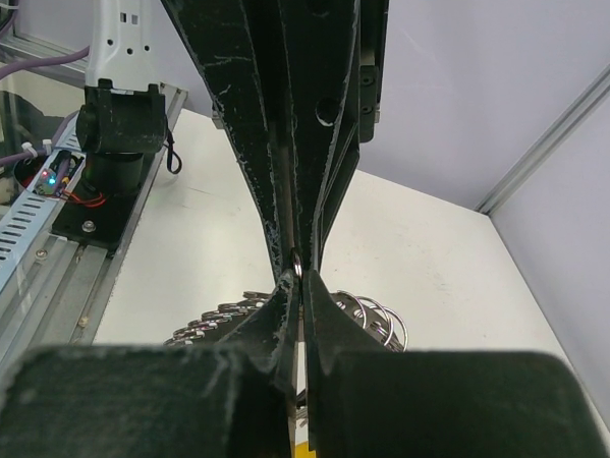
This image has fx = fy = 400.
What's the camera's distance to pixel column 204, row 68? In cm, please. A rough figure will do. 12 centimeters
Could you work out the distance between pixel column 92, row 271 and pixel column 204, row 68? In cm, please. A rough figure will do. 37 centimeters
Pixel column 216, row 226 to pixel column 393, row 296, how far? In cm, please. A rough figure will do. 28 centimeters
Which lies at the greater depth: pixel column 328, row 89 or pixel column 216, row 226? pixel column 216, row 226
Is pixel column 393, row 296 less than 30 centimeters from the camera? Write 1 for yes and 0 for no. 0
Less than 33 centimeters between the lens and pixel column 361, row 92? Write 1 for yes and 0 for no. 1
Along the viewing direction, how far away is pixel column 92, row 271? In cm, please. A rough figure will do. 42 centimeters
Quick one: depth of pixel column 424, row 242? In cm, please. A rough figure will do. 72 centimeters
